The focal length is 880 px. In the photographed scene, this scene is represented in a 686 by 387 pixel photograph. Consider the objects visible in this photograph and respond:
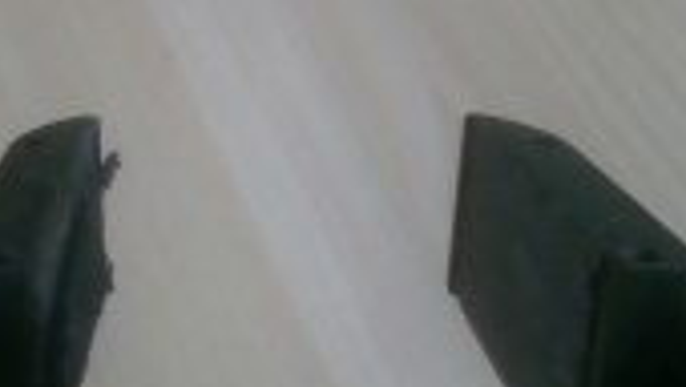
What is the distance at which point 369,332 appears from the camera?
9.64 inches

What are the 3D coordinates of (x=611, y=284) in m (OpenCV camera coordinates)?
(0.021, 0.007, 0.076)

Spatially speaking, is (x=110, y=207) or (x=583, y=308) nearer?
(x=583, y=308)

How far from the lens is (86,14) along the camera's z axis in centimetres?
26.9

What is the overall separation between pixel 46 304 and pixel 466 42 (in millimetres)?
230

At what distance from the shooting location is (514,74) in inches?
11.12

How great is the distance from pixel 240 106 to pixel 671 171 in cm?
12.9

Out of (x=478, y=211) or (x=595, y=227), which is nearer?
(x=595, y=227)

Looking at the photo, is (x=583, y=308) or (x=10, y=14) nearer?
(x=583, y=308)

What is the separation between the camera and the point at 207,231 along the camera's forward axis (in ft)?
0.816

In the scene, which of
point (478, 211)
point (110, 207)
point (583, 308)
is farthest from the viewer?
point (110, 207)

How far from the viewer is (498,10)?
0.291m

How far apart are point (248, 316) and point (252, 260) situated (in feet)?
0.052

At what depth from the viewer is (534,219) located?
0.087m

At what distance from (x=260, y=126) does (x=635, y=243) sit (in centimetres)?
19.4

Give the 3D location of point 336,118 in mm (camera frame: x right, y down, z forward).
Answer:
(-3, -23, 267)

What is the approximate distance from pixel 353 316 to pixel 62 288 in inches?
6.85

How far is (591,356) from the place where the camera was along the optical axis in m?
0.078

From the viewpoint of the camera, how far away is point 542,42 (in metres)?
0.288

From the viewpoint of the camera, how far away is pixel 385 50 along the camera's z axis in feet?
0.916

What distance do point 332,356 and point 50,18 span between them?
0.447ft

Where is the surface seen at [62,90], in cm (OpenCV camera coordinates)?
(-8.6, -3.1, 25.8)

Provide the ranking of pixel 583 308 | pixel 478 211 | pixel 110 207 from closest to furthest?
pixel 583 308
pixel 478 211
pixel 110 207
